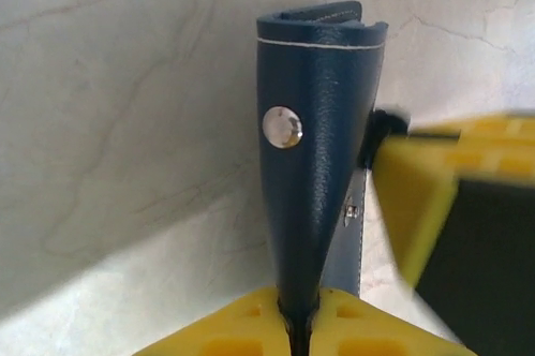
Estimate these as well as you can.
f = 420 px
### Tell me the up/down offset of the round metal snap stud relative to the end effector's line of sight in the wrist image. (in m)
Shift 0.047 m up to line up.

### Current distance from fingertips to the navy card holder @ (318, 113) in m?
It's 0.050 m.

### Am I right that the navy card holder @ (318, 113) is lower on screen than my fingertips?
No.

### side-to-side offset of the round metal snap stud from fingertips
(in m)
0.003 m to the left or so.

